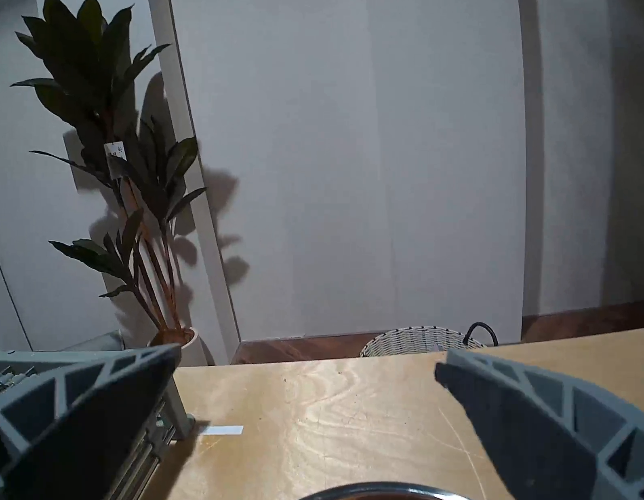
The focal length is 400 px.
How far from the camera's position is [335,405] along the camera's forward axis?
14.52 inches

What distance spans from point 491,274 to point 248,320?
3.704 ft

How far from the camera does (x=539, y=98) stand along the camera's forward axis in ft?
4.92

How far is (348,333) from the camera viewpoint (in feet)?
6.22

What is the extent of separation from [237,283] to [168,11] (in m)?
1.21

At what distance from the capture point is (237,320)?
6.311 ft

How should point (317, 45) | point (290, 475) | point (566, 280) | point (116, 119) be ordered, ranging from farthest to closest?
point (566, 280), point (317, 45), point (116, 119), point (290, 475)

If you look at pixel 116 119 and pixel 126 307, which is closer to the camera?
pixel 116 119

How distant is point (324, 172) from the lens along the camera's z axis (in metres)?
1.66

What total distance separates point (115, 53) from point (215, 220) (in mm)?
790

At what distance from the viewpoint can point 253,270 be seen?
6.006 feet

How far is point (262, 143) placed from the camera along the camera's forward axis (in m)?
1.64

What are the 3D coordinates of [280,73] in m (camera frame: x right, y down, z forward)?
(-0.163, -0.711, 1.538)

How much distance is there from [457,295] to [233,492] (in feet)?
4.80

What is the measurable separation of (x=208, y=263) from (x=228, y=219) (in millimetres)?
226

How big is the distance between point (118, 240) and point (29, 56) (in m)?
0.99

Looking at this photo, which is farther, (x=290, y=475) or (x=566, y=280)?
(x=566, y=280)

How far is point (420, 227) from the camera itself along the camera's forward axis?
1.53 m

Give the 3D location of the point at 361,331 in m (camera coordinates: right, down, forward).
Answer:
(0.191, 0.393, 1.888)

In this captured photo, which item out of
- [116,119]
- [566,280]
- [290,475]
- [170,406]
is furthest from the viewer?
[566,280]

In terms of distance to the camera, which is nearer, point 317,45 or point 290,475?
point 290,475

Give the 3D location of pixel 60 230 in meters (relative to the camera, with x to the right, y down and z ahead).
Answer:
(-1.281, -0.091, 1.810)

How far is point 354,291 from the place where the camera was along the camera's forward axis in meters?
1.82
